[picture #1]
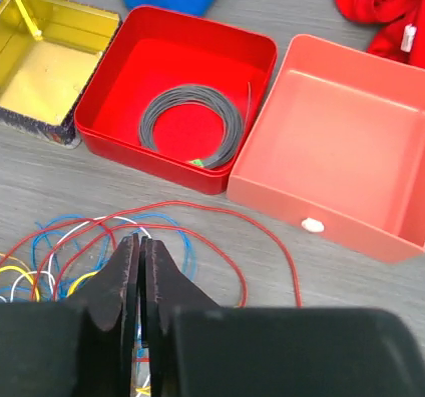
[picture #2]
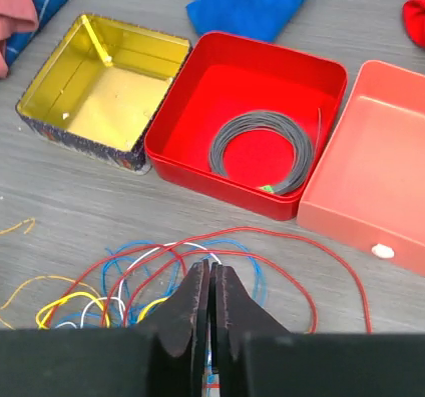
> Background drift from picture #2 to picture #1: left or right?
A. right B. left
B
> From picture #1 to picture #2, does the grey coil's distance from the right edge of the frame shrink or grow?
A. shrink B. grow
A
